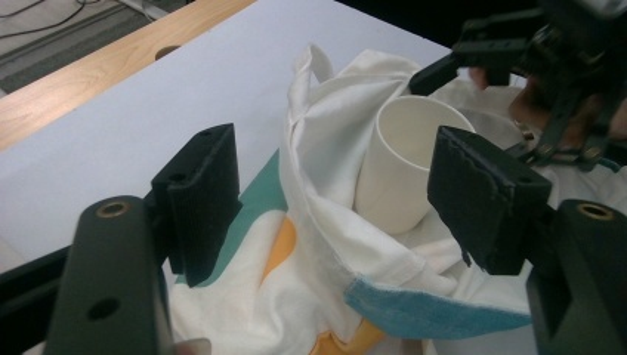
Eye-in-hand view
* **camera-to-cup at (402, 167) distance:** 212 millimeters
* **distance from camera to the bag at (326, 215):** 186 millimeters
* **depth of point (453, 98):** 320 millimeters
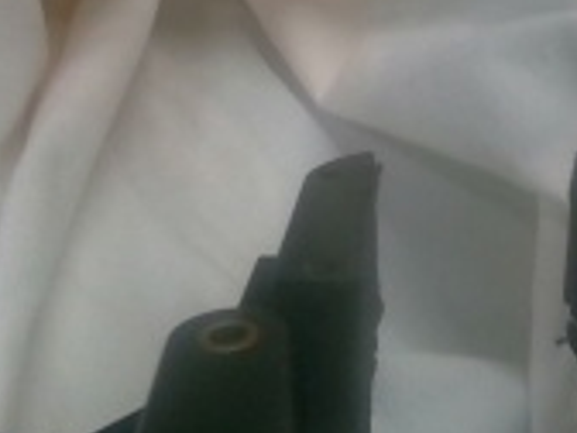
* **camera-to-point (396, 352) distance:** 186 millimeters
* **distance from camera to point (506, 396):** 174 millimeters
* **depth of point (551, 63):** 118 millimeters
